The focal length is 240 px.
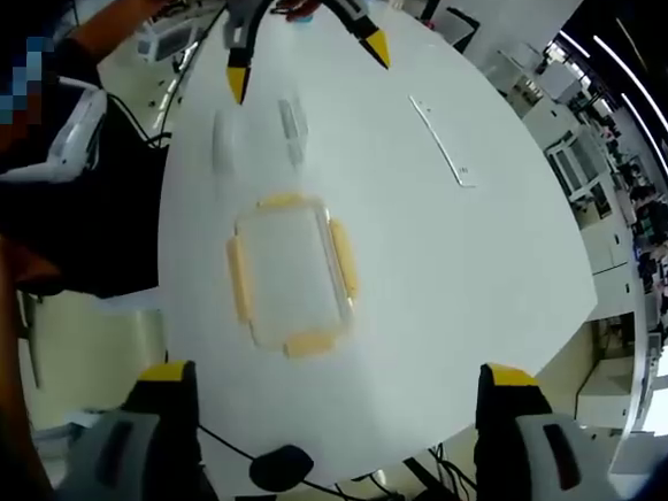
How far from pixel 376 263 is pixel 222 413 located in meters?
0.32

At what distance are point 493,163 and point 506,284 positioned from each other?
0.33 meters

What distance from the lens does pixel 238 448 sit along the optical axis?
0.778 ft

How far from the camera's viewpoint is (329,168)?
0.40 meters

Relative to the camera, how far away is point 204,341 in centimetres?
28.2

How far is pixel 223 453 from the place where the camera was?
0.23m

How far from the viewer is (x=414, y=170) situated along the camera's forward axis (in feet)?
1.43

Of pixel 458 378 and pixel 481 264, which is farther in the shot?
pixel 481 264

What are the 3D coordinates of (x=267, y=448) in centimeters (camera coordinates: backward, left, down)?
(-24.5, 9.5, 27.7)

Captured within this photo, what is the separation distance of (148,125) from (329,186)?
6.230 ft

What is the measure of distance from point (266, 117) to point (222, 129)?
91 millimetres

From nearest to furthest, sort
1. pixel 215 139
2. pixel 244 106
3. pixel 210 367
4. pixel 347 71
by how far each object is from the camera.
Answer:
pixel 210 367 → pixel 215 139 → pixel 244 106 → pixel 347 71

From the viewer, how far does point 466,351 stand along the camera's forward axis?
0.34 meters

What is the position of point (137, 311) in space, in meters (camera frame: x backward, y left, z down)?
(-0.429, 0.477, 0.142)

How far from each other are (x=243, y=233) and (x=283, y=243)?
0.206 feet

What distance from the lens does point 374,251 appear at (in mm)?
366

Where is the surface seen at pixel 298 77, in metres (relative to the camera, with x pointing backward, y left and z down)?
(-0.492, 0.089, -0.437)

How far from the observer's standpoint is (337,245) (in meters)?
0.35

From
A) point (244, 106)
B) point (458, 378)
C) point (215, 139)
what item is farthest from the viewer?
point (244, 106)

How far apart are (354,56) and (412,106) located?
0.911 feet

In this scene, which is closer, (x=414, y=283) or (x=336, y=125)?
(x=414, y=283)

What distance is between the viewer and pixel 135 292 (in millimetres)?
436

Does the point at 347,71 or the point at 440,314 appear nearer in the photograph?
the point at 440,314
